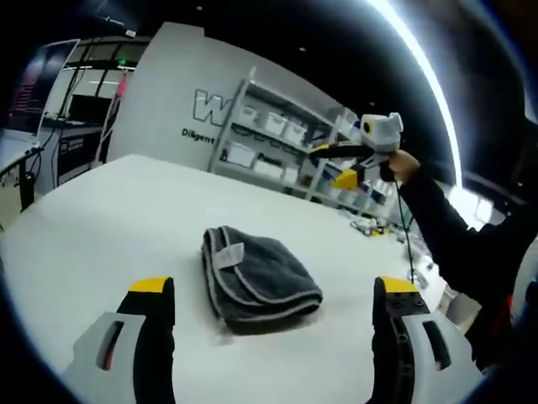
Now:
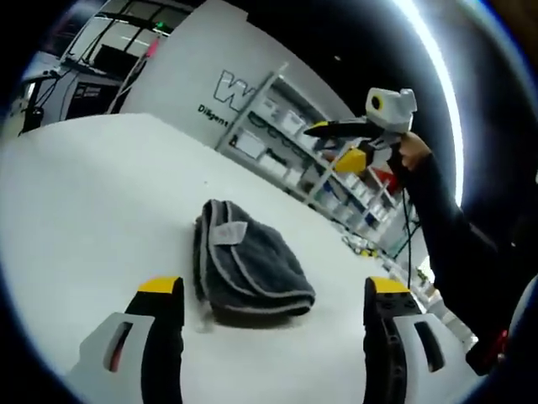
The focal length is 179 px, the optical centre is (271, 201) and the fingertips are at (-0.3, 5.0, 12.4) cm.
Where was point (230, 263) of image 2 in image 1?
[236, 282]
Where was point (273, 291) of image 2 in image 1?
[278, 298]
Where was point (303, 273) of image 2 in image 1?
[307, 274]
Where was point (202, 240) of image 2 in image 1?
[207, 267]
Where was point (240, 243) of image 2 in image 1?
[242, 262]
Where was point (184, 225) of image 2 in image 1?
[191, 254]
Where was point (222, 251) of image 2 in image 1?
[226, 273]
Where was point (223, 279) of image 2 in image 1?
[230, 297]
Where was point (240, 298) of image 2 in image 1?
[249, 310]
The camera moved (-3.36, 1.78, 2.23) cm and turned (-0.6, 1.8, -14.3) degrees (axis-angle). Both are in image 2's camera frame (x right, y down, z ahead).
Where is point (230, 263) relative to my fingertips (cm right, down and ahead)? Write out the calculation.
Same point in image 1: (236, 282)
Lens distortion: too large to triangulate
Depth ≈ 20.0 cm
Right of the camera ≈ -4.9 cm
Down from the camera ≈ 7.4 cm
Offset = (right, down, depth) - fingertips = (-4.9, 7.4, 20.0) - (-0.3, 5.0, 12.4) = (-4.6, 2.4, 7.6) cm
Is that point where the fingertips would close? no
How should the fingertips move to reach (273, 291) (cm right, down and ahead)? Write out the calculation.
Same point in image 1: (278, 298)
Lens distortion: too large to triangulate
Depth ≈ 19.9 cm
Right of the camera ≈ 0.2 cm
Down from the camera ≈ 10.9 cm
Offset = (right, down, depth) - fingertips = (0.2, 10.9, 19.9) - (-0.3, 5.0, 12.4) = (0.5, 5.9, 7.5) cm
Is that point where the fingertips would close? no
